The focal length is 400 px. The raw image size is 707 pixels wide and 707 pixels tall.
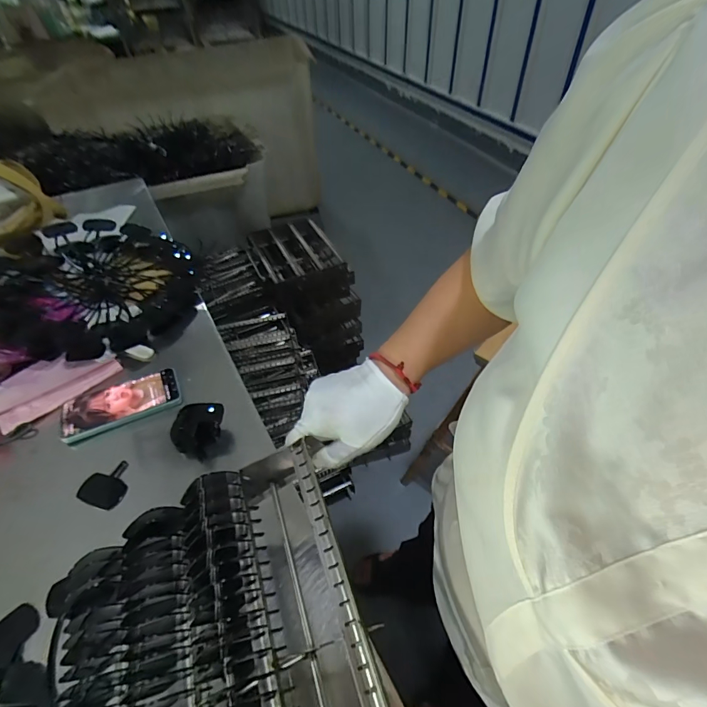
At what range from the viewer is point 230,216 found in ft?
4.651

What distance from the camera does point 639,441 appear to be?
0.581ft

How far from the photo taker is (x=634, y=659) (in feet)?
0.533

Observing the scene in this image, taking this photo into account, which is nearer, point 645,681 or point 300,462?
point 645,681

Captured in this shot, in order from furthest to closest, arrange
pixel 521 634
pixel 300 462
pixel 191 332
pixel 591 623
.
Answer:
pixel 191 332 > pixel 300 462 > pixel 521 634 > pixel 591 623

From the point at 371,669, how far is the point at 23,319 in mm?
741

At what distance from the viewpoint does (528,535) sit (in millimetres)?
202

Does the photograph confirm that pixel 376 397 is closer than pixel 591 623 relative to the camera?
No

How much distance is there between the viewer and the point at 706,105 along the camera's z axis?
0.513 ft

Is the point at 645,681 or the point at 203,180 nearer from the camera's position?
the point at 645,681

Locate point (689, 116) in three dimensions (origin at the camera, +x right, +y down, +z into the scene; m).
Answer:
(0.133, -0.094, 0.160)

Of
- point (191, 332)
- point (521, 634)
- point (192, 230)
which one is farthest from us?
point (192, 230)

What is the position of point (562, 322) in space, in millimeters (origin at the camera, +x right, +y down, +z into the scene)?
(104, -15, 200)

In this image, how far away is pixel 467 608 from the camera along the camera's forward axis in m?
0.317

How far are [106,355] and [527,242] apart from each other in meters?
0.665

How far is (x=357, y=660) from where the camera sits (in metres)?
0.257

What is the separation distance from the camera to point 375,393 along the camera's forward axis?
1.196 feet

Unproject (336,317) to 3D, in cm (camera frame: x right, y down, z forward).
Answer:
(-6.2, -13.1, 145.9)

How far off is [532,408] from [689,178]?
0.116 metres

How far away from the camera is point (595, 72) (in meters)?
0.192

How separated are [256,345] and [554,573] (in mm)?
872

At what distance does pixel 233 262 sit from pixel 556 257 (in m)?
1.209

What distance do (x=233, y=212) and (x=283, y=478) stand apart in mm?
1225
